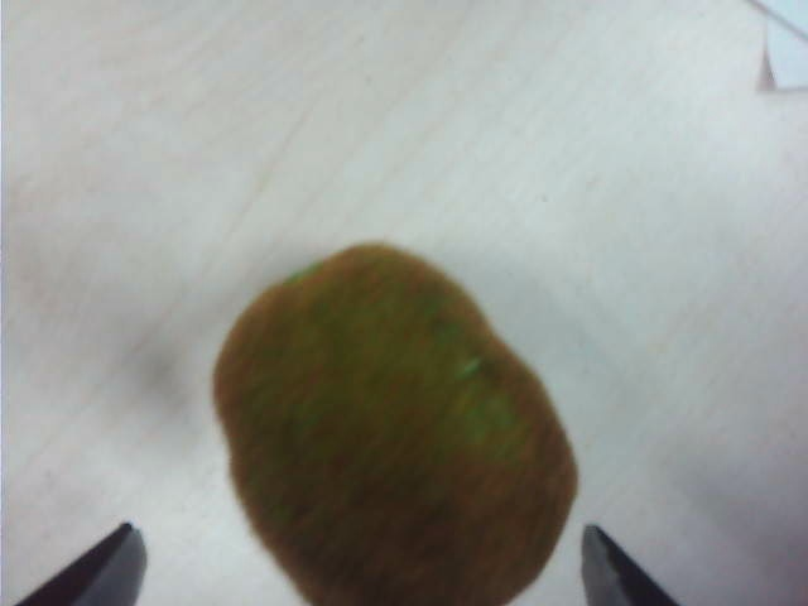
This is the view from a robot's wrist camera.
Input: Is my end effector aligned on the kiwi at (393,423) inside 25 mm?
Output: Yes
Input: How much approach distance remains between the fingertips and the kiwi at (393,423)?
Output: Approx. 0.6 in.
